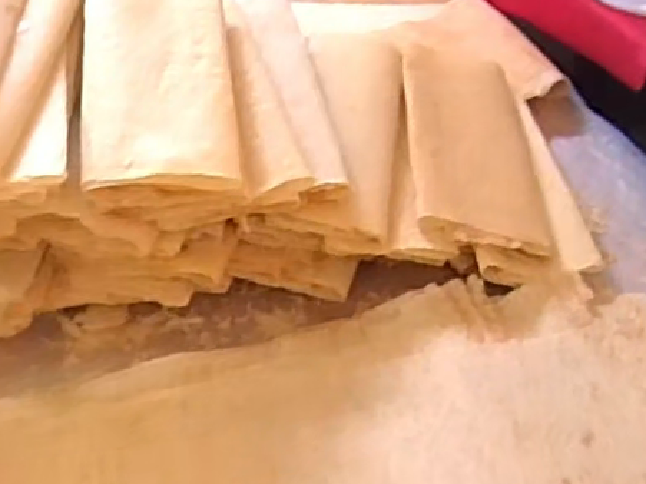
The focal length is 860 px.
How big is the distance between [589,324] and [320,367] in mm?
231

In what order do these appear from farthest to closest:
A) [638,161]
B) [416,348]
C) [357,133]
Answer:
1. [638,161]
2. [357,133]
3. [416,348]

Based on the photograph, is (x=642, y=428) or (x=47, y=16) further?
(x=47, y=16)

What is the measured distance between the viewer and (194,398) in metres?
0.643

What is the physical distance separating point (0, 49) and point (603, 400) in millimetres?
513

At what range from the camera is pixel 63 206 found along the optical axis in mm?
617

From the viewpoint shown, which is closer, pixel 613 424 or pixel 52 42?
pixel 613 424

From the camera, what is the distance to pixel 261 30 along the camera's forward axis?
0.799 metres

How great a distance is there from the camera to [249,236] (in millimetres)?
708

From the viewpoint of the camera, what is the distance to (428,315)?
27.60 inches

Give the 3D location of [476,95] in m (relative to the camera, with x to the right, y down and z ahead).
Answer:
(0.153, -0.146, 0.843)

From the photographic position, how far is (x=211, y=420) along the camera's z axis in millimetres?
623

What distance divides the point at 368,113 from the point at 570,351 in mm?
281

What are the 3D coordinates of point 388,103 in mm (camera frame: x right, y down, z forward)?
(62, -130, 802)

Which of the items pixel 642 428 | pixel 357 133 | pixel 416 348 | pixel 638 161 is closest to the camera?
pixel 642 428

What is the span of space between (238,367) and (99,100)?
0.744 ft

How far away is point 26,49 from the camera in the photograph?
67.8 centimetres

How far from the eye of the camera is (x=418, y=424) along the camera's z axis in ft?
2.016

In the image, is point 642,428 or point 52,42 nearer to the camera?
point 642,428

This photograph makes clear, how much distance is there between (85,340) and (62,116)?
0.633 feet

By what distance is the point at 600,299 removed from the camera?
726 mm

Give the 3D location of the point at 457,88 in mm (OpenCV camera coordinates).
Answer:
(134, -153, 841)

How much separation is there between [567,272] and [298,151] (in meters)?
0.253
